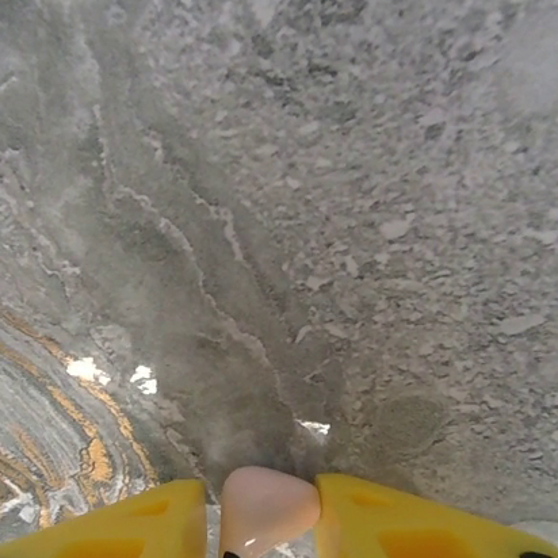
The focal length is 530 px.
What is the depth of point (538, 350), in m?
0.077
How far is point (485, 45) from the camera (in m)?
0.064
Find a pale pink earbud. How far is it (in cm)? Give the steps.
Position in the image: (268, 505)
Edges: (222, 492), (274, 545)
Size in the image = √((274 − 222)² + (545 − 492)²) = 74 px
True size ≈ 1.2 cm
Distance = focal length × true size ÷ size in the image = 530 × 1.2 ÷ 74 = 8.6 cm
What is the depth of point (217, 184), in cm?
7.6
